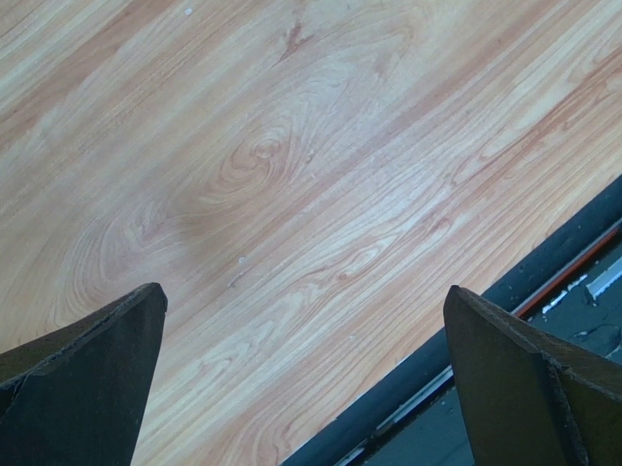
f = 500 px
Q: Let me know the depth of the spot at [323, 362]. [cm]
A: From where the picture was taken, the spot at [323, 362] is about 32.6 cm away.
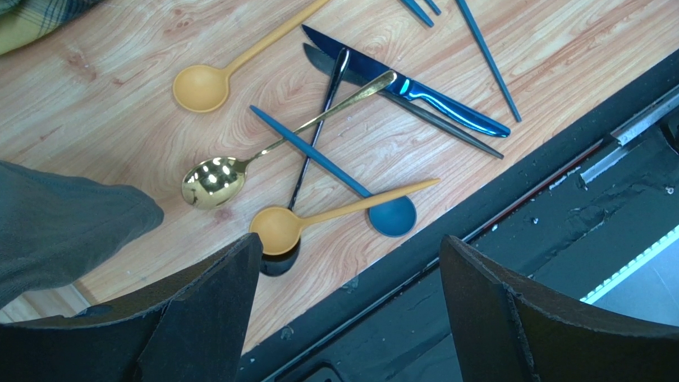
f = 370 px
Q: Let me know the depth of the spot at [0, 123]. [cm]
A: From where the picture was taken, the spot at [0, 123] is about 30.7 cm away.
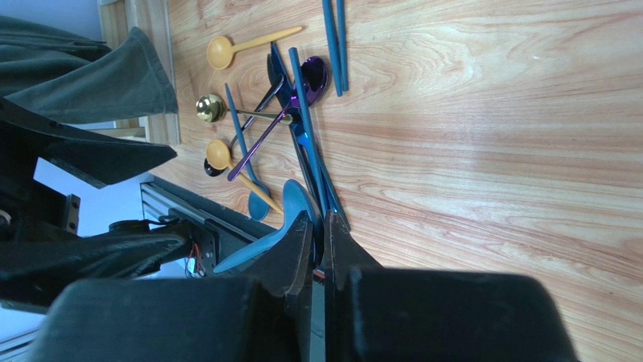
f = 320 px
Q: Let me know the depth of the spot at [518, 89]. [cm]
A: From where the picture was taken, the spot at [518, 89] is about 19.0 cm away.
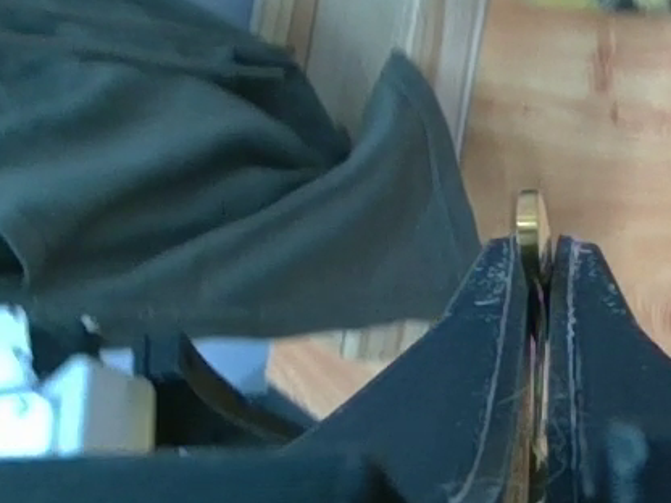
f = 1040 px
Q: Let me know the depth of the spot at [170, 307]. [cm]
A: From where the picture was taken, the spot at [170, 307] is about 48.4 cm away.
